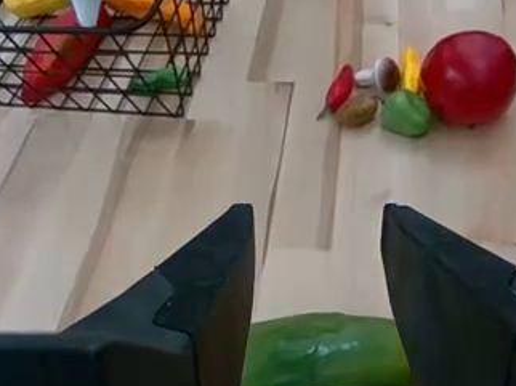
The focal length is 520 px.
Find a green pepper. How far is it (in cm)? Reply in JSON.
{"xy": [404, 106], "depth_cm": 38.4}
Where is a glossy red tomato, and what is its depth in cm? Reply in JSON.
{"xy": [471, 66], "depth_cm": 36.1}
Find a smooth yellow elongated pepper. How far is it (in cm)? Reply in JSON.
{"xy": [412, 56], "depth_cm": 43.0}
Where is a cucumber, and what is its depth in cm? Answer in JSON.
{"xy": [319, 354], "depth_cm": 27.3}
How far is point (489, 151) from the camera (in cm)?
37.6
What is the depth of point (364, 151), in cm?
39.2
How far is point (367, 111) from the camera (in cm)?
40.3
